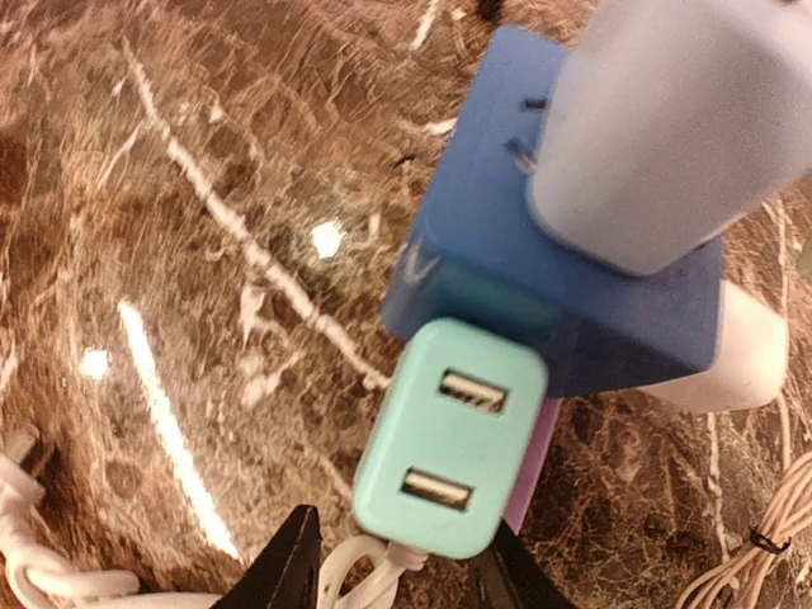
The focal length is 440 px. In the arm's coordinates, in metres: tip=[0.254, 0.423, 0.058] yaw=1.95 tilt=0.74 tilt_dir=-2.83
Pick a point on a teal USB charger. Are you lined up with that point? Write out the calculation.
Teal USB charger: pixel (440, 462)
Where the gripper would land if it went straight down: (395, 526)
Gap right in the picture: about 0.006 m
Gap up in the picture: about 0.018 m
Picture right, in the arm's axes = (cos(yaw), sin(yaw)) = (cos(1.95), sin(1.95)) = (-0.370, 0.929)
Picture up, in the arm's axes = (-sin(yaw), cos(yaw)) = (-0.929, -0.370)
Move = gap right * picture right + gap up * picture up = 0.006 * (-0.370, 0.929) + 0.018 * (-0.929, -0.370) = (-0.019, -0.001) m
Goal = tip + move = (0.254, 0.423) + (-0.019, -0.001) = (0.235, 0.422) m
Length of the move = sqrt((-0.019)^2 + (-0.001)^2) = 0.019 m
Lined up (within 0.02 m)? 0.019 < 0.02, so yes
